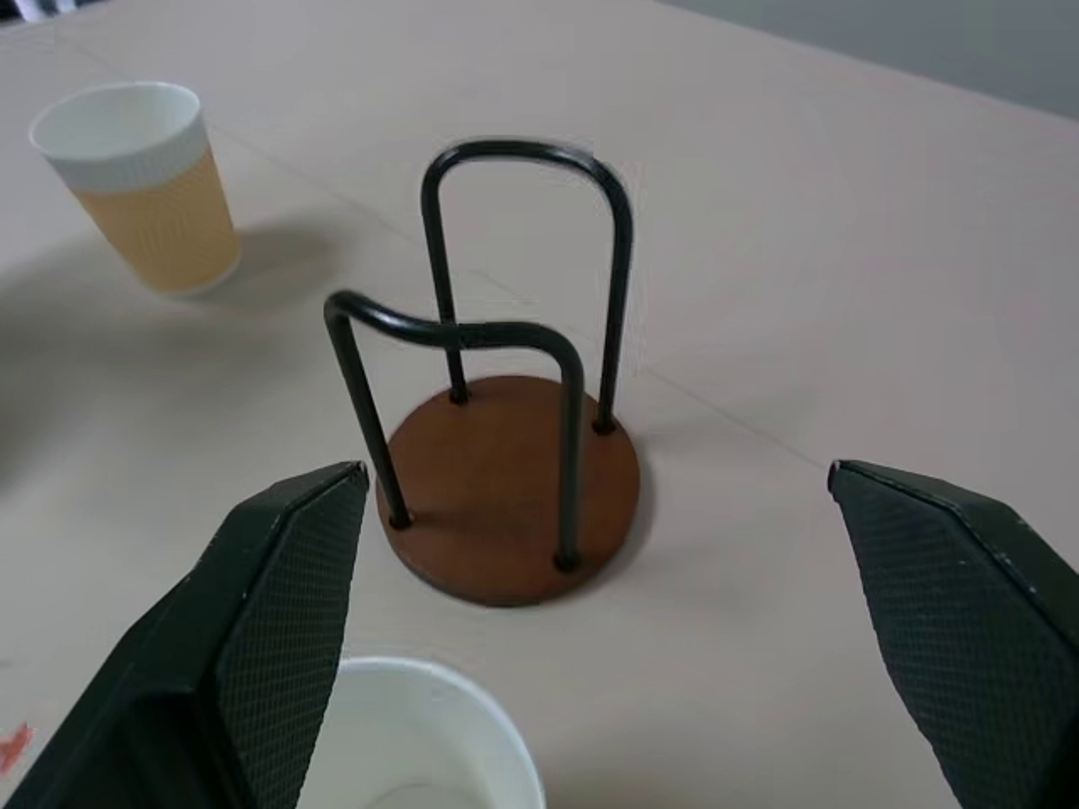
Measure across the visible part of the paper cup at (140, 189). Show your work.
Real size ≈ 6.8 cm
Edge pixels: (97, 223), (207, 137)
Apparent size = sqrt((207 - 97)^2 + (223 - 137)^2) = 140 px
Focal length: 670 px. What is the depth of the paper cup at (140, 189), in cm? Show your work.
Distance = focal length * real size / apparent size = 670 * 6.8 / 140 = 32.5 cm
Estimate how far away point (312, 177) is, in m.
0.424
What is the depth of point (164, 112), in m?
0.338
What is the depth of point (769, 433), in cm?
28.7
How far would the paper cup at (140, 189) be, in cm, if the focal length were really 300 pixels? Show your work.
Distance = focal length * real size / apparent size = 300 * 6.8 / 140 = 14.6 cm
